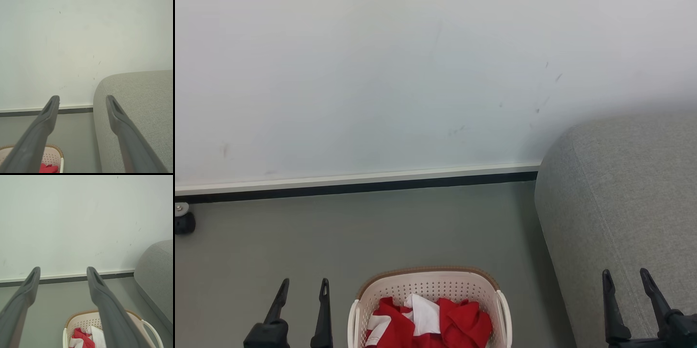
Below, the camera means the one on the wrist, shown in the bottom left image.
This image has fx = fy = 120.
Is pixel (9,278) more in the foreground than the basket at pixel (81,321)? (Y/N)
N.
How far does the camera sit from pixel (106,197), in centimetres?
I'd estimate 57.8 cm.
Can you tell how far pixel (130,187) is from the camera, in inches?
23.0 in or so.
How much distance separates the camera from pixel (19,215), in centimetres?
Roughly 50.2 cm.
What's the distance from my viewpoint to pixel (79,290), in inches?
The camera is 28.5 in from pixel (79,290).
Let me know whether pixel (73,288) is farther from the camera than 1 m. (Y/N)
N.
